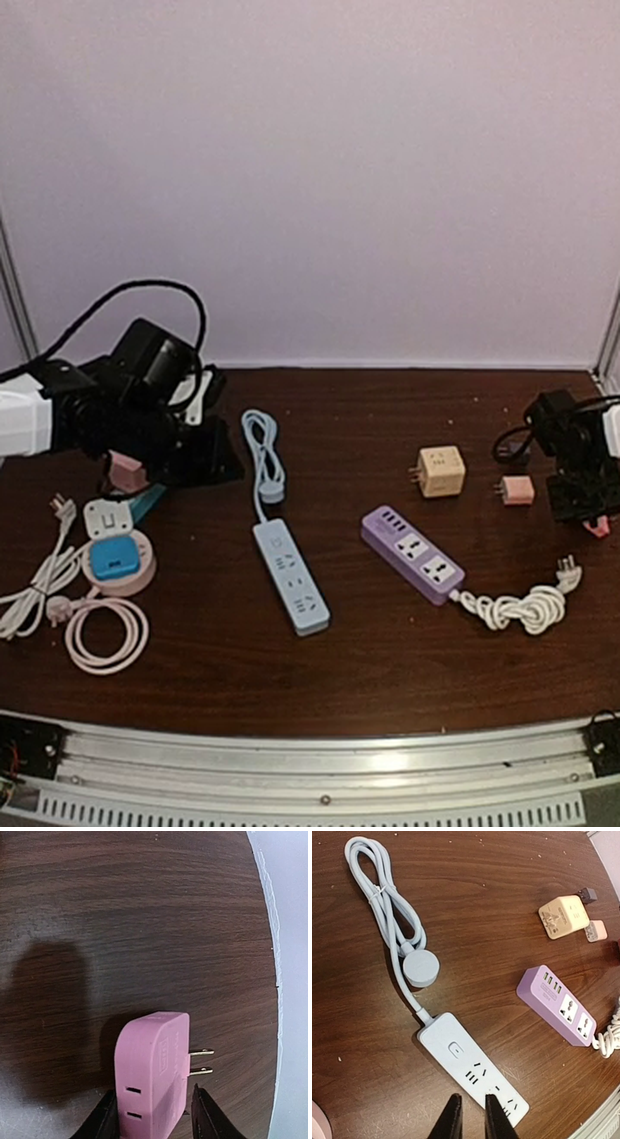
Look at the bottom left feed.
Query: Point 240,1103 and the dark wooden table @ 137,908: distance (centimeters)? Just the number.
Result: 18.6
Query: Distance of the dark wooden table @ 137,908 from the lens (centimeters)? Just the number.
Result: 12.0
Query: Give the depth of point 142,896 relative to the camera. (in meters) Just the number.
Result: 0.121
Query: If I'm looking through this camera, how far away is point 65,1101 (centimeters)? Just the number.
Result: 10.2
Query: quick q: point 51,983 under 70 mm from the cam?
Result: no
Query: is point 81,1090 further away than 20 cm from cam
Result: no
